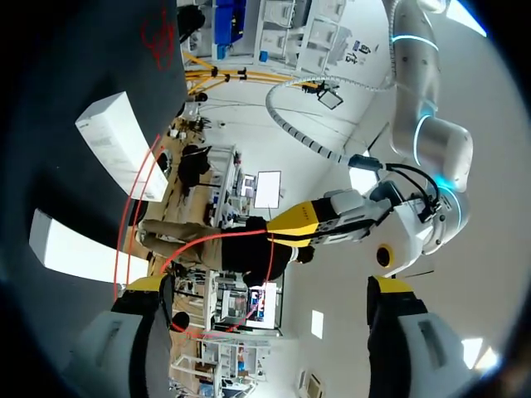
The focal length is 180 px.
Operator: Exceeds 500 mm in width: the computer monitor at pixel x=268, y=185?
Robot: No.
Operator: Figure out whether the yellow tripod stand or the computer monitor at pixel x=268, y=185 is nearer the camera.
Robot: The yellow tripod stand is nearer the lens.
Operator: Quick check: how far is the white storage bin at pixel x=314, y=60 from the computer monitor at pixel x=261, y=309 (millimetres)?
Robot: Just about 2838 mm.
